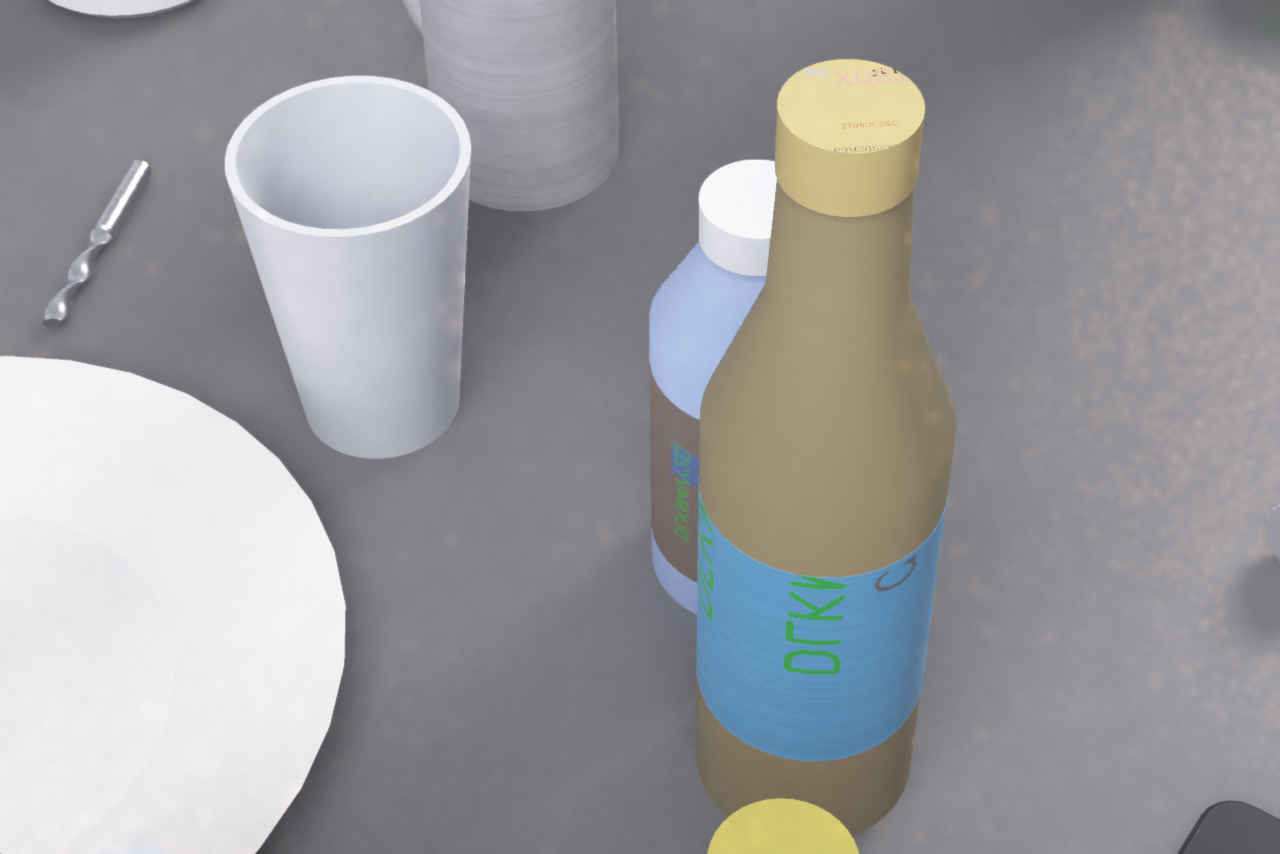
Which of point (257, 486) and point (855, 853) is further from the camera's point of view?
point (257, 486)

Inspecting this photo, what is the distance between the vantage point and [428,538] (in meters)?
0.69

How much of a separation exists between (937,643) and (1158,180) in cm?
22.3

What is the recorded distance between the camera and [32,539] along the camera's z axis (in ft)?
2.23

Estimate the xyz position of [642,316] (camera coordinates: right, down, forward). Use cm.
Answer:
(0.1, -3.7, 74.8)

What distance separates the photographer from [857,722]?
1.875 ft

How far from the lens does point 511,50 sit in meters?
0.73

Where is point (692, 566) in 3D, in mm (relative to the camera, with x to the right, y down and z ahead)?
(15, 40, 649)

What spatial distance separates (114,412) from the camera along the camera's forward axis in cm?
69.9

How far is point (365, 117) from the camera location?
677mm

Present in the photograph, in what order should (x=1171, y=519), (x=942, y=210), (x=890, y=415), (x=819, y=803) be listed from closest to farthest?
(x=890, y=415)
(x=819, y=803)
(x=1171, y=519)
(x=942, y=210)

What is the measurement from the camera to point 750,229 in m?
0.57

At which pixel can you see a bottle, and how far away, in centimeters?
[824, 472], 50.4 centimeters

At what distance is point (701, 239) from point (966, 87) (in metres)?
0.28

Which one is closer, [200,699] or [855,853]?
[855,853]

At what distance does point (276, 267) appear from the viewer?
64.4cm

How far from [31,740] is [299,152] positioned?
0.618 feet

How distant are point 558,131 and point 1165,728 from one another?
28.4cm
